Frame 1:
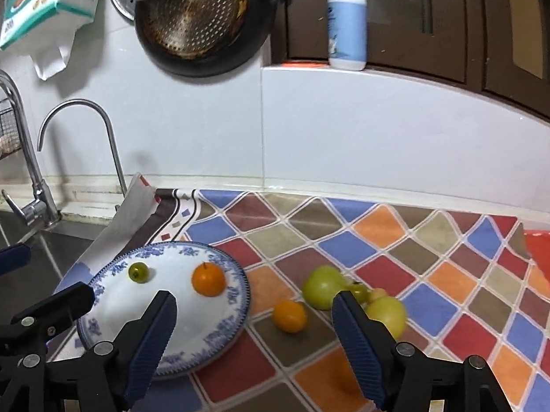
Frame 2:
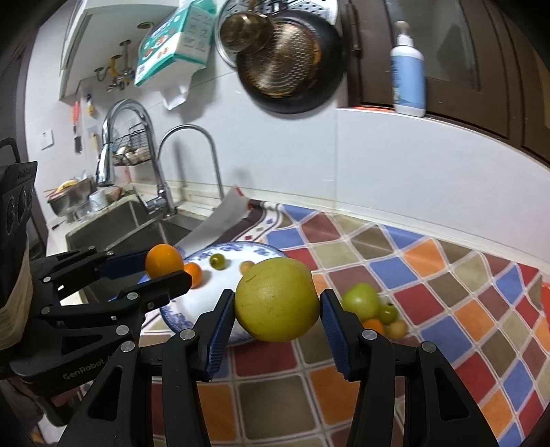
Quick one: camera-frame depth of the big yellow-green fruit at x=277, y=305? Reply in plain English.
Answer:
From the lens, the big yellow-green fruit at x=277, y=305 is about 0.099 m away.
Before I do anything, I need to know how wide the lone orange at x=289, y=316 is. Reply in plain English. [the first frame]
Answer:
To grasp the lone orange at x=289, y=316, the gripper must open about 0.038 m.
